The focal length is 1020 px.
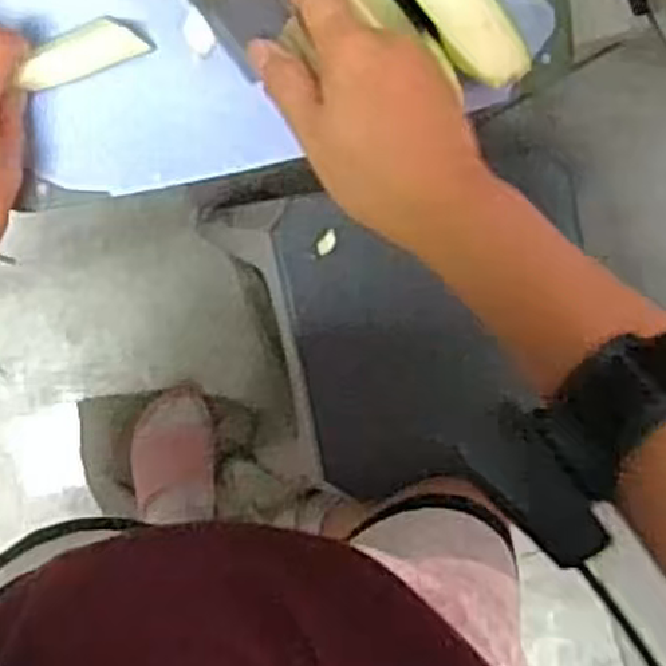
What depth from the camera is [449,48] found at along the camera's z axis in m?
0.561

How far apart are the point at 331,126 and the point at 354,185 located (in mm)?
27

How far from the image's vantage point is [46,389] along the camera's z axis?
1.309m

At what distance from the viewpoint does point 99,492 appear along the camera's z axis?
132.2 centimetres

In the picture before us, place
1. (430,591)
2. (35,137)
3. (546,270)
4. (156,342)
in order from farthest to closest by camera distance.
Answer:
(156,342) → (430,591) → (35,137) → (546,270)

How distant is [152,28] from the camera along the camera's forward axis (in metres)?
0.557

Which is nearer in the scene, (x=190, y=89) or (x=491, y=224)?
(x=491, y=224)

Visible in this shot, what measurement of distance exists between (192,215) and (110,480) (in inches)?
14.18

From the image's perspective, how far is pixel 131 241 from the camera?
1.307 meters

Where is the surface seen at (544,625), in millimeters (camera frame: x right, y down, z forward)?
(302, 418, 1459)

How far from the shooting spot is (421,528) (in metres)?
0.775

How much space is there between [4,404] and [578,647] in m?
0.857

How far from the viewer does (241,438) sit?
1338 millimetres

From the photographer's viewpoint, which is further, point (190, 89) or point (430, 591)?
point (430, 591)

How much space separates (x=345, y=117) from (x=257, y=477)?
0.947 meters

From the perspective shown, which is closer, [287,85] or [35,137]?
[287,85]

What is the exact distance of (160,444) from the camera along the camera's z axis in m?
1.327

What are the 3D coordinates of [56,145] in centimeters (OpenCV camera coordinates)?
(-15.1, -10.2, 55.7)

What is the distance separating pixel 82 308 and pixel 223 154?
0.787 metres

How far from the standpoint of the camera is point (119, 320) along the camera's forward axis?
131.7cm

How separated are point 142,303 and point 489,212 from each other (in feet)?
3.099

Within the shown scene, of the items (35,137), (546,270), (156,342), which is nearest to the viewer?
(546,270)

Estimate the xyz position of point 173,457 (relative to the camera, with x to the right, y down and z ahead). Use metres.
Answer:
(-0.209, 0.163, 1.327)
